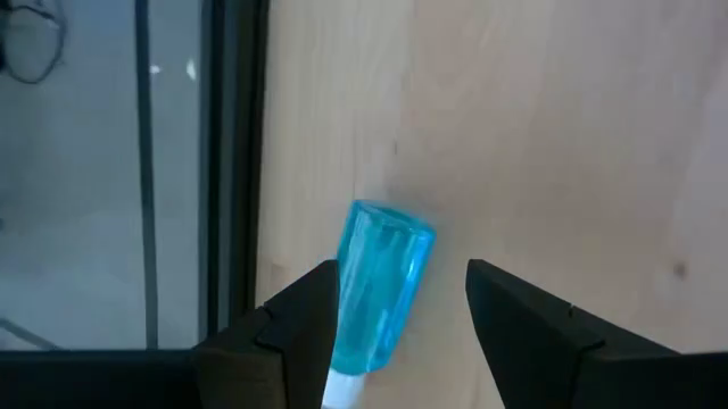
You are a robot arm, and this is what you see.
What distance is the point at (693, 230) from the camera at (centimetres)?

11.1

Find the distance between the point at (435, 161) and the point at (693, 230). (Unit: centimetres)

8.2

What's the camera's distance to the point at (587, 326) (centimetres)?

6.6

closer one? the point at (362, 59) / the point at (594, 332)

point at (594, 332)

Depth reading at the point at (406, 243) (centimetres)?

13.1

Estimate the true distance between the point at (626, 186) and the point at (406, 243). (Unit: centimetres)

7.2

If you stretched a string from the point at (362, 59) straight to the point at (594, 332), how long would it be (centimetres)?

11.4

